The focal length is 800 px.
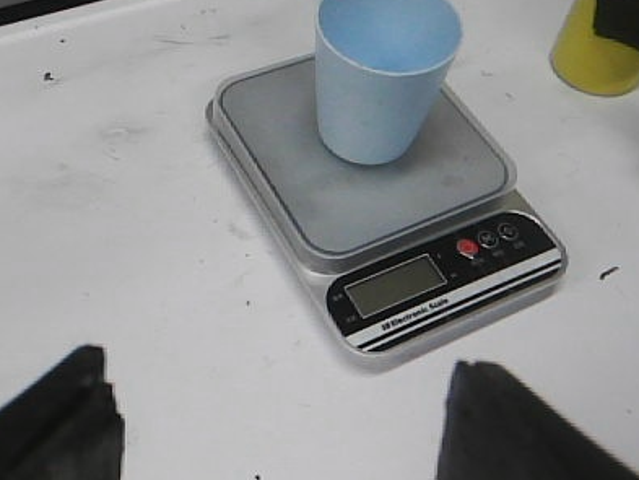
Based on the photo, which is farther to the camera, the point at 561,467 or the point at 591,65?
the point at 591,65

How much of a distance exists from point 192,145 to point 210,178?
0.096 ft

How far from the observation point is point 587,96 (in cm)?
56.7

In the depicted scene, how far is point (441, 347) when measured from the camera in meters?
0.435

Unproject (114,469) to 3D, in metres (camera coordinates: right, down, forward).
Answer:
(-0.030, 0.033, 0.116)

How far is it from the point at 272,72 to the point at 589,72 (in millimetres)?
225

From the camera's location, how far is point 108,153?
0.491m

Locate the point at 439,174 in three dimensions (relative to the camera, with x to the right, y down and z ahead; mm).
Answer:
(69, -37, 460)

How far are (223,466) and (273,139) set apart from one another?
185 millimetres

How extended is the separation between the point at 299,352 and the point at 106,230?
0.134 metres

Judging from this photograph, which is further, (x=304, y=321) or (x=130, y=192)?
(x=130, y=192)

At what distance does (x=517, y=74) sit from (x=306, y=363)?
281 millimetres

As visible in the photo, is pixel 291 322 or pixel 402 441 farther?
pixel 291 322

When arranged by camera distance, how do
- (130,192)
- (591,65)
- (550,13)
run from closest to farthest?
1. (130,192)
2. (591,65)
3. (550,13)

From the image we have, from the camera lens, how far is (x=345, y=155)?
450mm

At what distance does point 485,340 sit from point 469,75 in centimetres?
21.5

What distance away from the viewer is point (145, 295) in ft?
1.428

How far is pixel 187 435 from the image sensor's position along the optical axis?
1.286ft

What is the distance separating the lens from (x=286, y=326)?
1.420 ft

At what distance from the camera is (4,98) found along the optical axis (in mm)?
508

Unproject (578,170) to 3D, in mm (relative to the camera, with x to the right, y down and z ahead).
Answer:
(168, -46, 525)

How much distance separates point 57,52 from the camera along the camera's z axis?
53.8 centimetres

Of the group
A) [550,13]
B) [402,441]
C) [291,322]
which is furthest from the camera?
[550,13]
